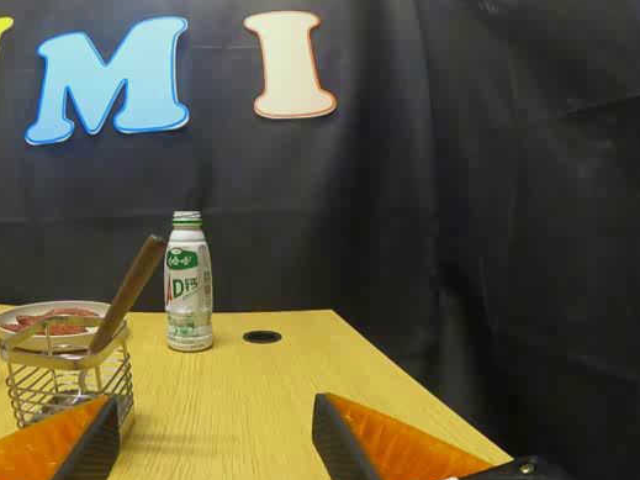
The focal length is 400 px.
> Would you say the brown spoon handle at [128, 291] sits under 0.42m away from the camera?
A) No
B) Yes
B
> Tell me how far into the scene the green label at [188, 284] sits, measured from the camera.
A) 0.48m
B) 0.34m
A
> How far from the camera would you say the spot at pixel [241, 316] is?
A) 0.70m
B) 3.34m
C) 1.17m
D) 1.98m
A
> closer to camera: the spot at pixel [249, 278] or the spot at pixel [523, 216]?
A) the spot at pixel [249, 278]
B) the spot at pixel [523, 216]
B
> Does the spot at pixel [487, 297] appear closer to the camera than the spot at pixel [569, 254] in this picture?
A) Yes
B) No
B
> Length of the straight line joining the brown spoon handle at [128, 291] and the green label at [188, 284]?
A) 0.47m
B) 0.24m
B
